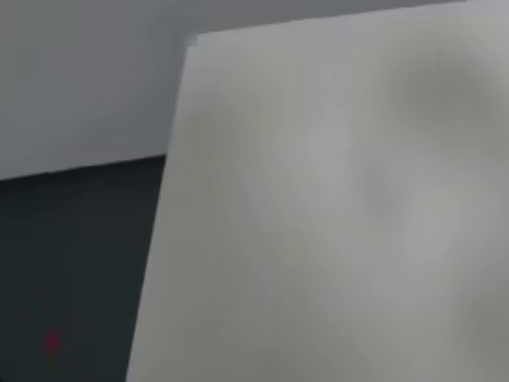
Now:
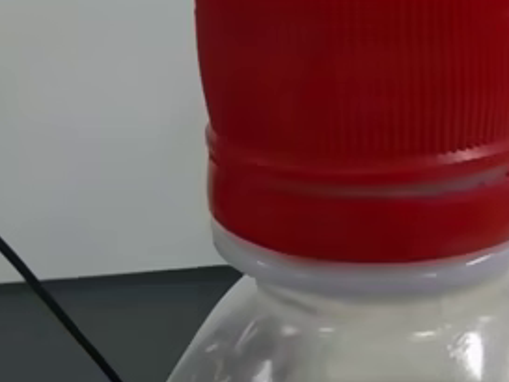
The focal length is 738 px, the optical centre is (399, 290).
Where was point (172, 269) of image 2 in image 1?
[40, 173]
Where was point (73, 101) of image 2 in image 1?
out of view
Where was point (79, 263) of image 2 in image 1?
out of view
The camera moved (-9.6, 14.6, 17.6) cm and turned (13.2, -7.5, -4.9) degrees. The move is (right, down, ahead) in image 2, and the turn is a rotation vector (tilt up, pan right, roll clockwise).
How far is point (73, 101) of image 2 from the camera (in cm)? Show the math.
In image 1: out of view, so can't triangulate
Depth ≈ 174.5 cm
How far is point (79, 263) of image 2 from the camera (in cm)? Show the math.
In image 1: out of view, so can't triangulate
Depth ≈ 199.1 cm
